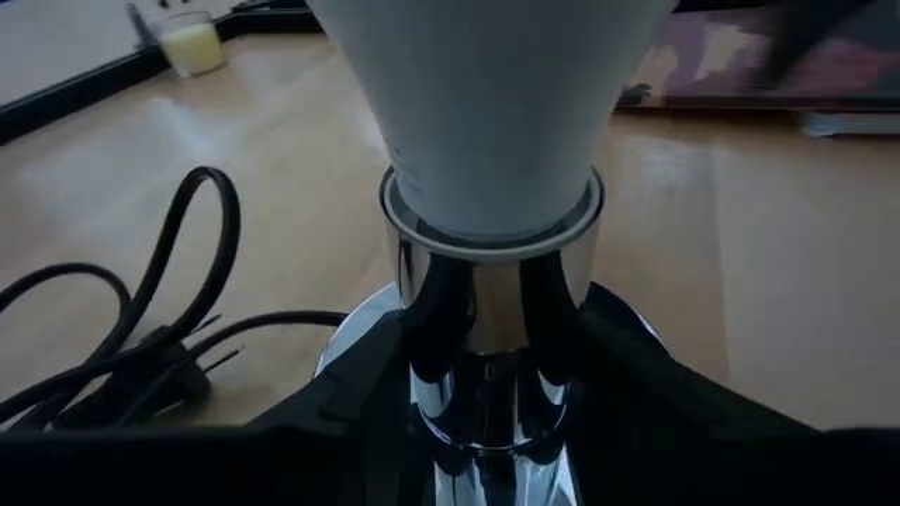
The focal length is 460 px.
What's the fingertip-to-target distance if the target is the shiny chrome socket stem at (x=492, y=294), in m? around 0.033 metres
